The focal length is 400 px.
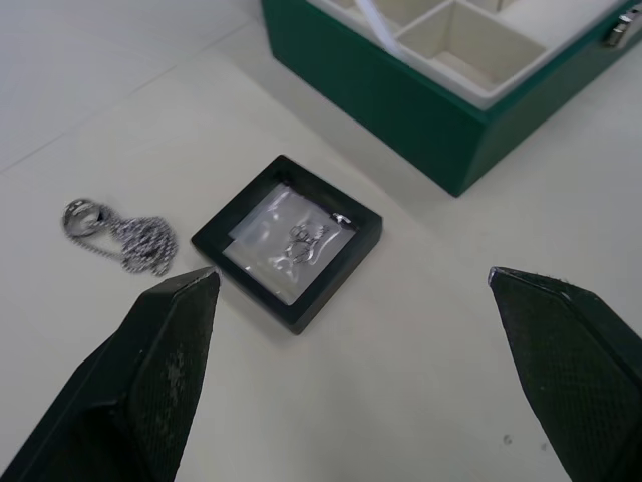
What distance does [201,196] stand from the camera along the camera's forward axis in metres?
0.232

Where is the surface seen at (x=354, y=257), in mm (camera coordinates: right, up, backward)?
(17, -8, -192)

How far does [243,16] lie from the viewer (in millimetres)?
306

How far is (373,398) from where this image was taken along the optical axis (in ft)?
0.563

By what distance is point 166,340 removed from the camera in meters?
0.067

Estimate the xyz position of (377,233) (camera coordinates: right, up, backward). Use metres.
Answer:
(0.029, 0.004, -0.200)

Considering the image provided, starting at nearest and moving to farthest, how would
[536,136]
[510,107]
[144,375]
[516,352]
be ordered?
[144,375] < [516,352] < [510,107] < [536,136]

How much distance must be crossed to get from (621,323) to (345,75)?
191 millimetres

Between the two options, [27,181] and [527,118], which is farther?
[27,181]

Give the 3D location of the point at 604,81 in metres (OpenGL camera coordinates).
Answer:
(0.178, 0.099, -0.243)

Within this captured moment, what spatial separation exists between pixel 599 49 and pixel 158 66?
278mm

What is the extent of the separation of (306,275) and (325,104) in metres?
0.118

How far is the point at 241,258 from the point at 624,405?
0.173 metres

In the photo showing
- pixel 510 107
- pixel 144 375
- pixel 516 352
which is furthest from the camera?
pixel 510 107

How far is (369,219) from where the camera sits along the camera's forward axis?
19.5 centimetres

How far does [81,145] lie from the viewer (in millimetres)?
261

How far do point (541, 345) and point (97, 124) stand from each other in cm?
29.0

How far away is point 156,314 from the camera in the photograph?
6.9 centimetres

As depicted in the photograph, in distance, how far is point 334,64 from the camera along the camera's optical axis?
22.4 centimetres

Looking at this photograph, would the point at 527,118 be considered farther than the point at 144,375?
Yes

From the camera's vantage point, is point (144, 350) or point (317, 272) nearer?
point (144, 350)

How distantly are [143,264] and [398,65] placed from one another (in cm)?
16.3

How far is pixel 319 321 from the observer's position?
191 mm
